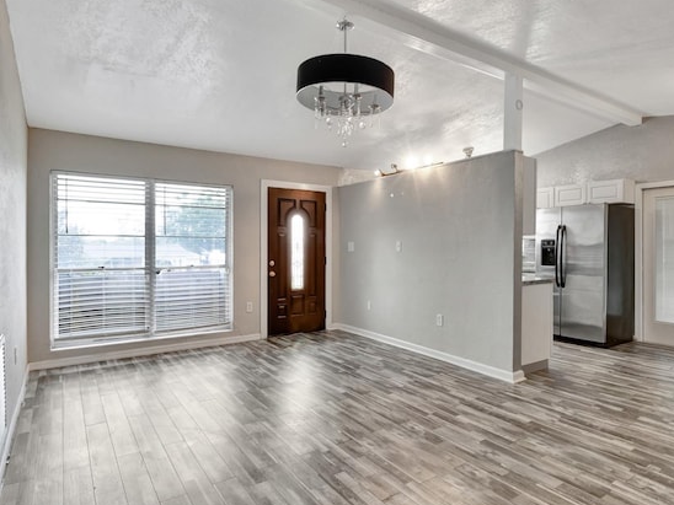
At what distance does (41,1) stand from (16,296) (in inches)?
86.6

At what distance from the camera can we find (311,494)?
7.32 ft

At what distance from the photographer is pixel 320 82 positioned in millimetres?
2567

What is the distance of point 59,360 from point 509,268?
16.0ft

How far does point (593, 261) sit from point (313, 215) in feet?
13.0

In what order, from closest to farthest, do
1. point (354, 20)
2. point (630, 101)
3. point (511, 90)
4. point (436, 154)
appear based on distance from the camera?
point (354, 20) → point (511, 90) → point (630, 101) → point (436, 154)

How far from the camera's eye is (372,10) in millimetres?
3064

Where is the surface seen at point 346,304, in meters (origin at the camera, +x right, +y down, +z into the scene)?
(0.15, 0.81, 6.56)

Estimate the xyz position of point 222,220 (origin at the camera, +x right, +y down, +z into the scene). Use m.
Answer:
(-1.55, -0.43, 5.72)

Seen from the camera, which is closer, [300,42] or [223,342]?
[300,42]

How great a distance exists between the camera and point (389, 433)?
294cm

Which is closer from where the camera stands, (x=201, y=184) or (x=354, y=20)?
(x=354, y=20)

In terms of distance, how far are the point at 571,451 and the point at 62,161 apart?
545cm

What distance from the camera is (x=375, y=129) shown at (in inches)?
213

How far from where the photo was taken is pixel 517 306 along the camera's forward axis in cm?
402

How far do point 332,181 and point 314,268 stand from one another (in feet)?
4.68

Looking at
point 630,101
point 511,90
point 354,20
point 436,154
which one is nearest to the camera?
point 354,20

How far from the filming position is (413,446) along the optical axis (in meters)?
2.73

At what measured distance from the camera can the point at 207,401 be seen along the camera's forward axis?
3.60m

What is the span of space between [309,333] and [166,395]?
274 centimetres

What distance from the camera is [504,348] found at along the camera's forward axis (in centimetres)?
406

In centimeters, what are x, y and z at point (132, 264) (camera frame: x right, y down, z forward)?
(-246, 15, 511)

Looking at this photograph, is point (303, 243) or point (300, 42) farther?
point (303, 243)
